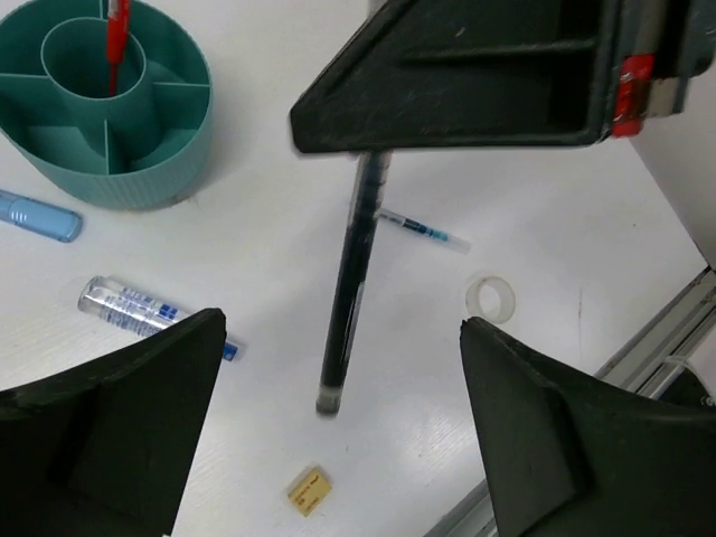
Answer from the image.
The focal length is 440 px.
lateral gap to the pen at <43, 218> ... 25.3 cm left
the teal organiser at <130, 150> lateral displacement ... 18.1 cm left
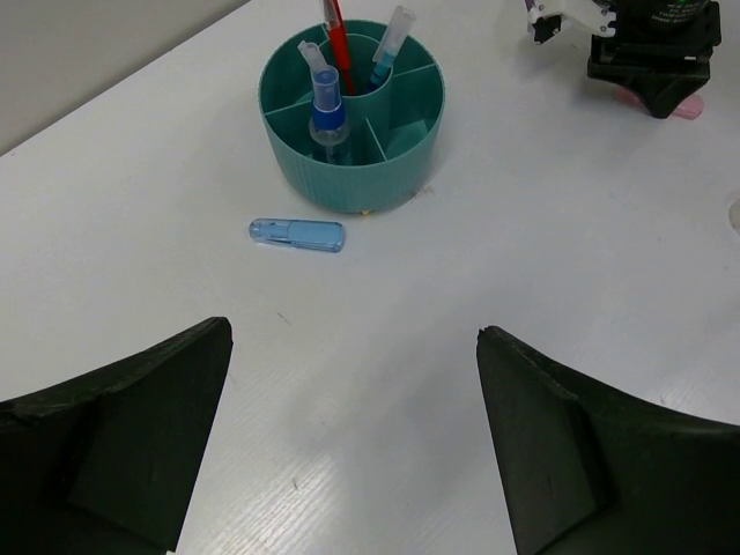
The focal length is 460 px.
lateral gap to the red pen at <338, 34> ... 2.0 cm left
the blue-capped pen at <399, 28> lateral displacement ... 2.4 cm right
